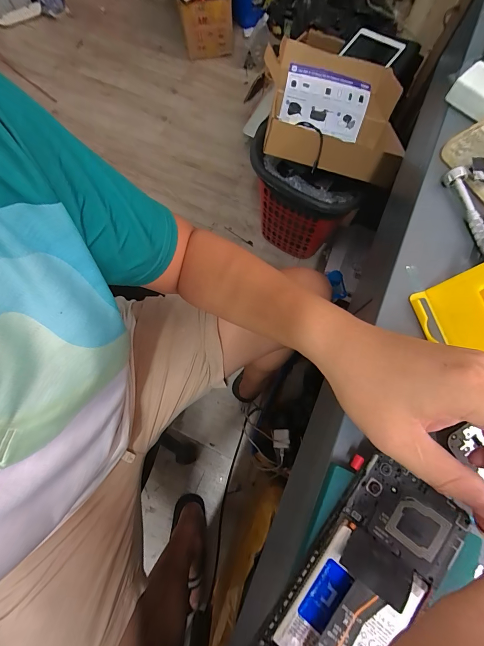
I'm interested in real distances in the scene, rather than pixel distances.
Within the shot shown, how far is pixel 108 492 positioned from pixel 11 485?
230mm

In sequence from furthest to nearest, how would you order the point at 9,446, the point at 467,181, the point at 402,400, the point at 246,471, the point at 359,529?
the point at 246,471
the point at 467,181
the point at 9,446
the point at 359,529
the point at 402,400

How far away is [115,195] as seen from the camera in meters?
0.264

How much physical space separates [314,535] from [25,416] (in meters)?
0.248

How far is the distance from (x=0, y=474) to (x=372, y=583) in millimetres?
287

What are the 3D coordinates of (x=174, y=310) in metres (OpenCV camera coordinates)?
(-0.112, -0.019, 0.487)

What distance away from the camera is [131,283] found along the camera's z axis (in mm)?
328

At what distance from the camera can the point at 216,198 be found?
1.193 metres

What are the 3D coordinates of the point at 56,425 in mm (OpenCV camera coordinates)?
(-178, 98, 282)

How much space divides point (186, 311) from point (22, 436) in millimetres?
276

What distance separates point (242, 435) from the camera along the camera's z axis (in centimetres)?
91.3

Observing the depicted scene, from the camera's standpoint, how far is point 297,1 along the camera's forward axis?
1.250 m

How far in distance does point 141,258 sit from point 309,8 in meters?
1.592

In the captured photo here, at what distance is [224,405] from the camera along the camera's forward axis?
940 mm

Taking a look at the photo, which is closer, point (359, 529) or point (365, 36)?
point (359, 529)

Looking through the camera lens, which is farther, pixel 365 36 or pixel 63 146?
pixel 365 36

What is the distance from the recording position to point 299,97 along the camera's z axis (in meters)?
0.730

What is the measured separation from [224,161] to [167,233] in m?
1.043

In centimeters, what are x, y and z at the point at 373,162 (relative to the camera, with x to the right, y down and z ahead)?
(27.9, -34.0, 63.5)

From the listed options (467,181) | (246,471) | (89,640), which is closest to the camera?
(467,181)

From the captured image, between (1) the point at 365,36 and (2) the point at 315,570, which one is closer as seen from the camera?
(2) the point at 315,570

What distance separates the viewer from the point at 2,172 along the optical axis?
0.180 m

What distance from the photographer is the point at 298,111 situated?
0.753 metres
